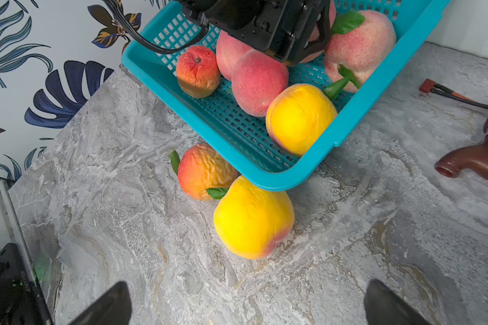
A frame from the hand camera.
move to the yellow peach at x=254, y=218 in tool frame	right: 0.2 cm, down: 5.4 cm and forward: 11.0 cm
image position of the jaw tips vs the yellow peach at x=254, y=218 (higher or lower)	lower
